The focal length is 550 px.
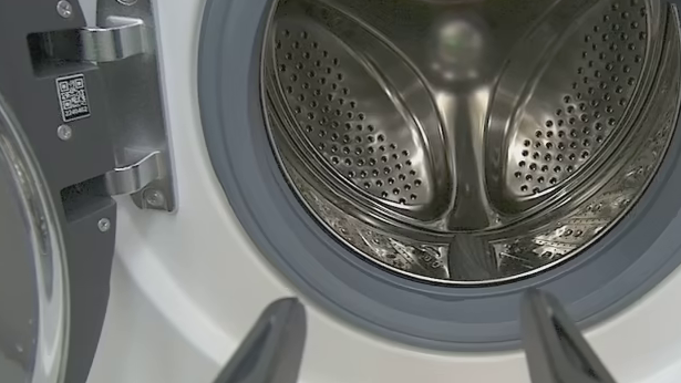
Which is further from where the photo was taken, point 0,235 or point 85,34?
point 85,34

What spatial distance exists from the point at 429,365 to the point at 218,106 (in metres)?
0.23

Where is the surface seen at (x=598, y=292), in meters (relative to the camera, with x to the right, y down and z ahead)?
(0.171, 0.068, 0.339)

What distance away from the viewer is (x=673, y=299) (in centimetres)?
33.2

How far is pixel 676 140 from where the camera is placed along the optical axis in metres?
0.31

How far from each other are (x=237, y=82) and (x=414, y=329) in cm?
19.9

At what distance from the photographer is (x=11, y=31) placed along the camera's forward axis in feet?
0.76

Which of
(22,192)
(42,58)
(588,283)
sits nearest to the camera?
(22,192)

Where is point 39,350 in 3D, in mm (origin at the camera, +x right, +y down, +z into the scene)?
(-97, 52, 189)

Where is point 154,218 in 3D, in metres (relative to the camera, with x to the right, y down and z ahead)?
(-0.112, 0.017, 0.352)

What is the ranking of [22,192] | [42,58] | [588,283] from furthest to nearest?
[588,283] > [42,58] > [22,192]

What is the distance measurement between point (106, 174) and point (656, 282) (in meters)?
0.33

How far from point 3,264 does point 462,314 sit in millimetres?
276

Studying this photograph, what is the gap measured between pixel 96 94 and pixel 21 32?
1.93 inches

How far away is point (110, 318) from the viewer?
1.225 feet

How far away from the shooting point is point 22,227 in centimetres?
17.9

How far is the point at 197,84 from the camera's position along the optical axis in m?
0.31

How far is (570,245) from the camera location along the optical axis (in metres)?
0.39

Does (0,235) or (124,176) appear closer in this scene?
(0,235)

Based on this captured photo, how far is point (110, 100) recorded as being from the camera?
0.30m

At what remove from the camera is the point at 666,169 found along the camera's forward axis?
0.32m

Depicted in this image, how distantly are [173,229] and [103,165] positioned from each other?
0.07 metres

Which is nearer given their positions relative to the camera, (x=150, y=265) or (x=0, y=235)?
(x=0, y=235)
